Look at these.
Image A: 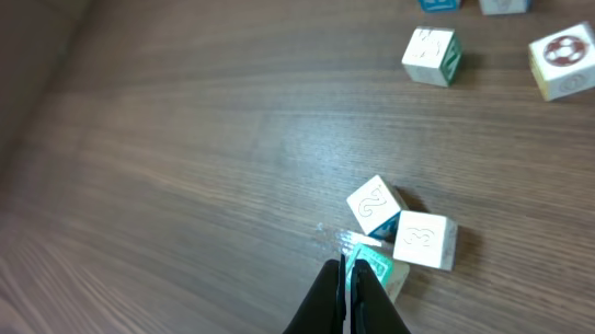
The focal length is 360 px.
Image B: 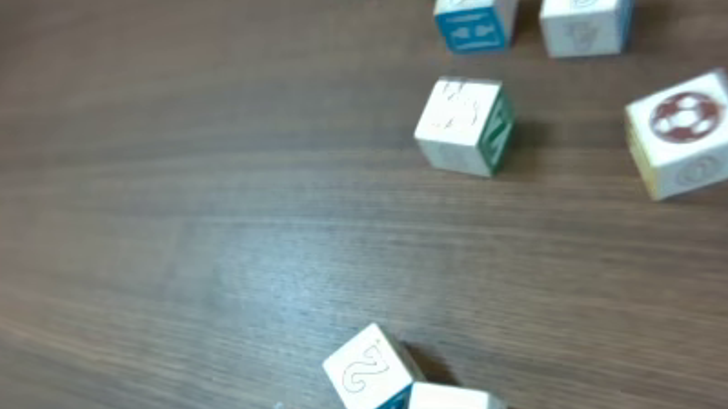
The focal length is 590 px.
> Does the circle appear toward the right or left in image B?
right
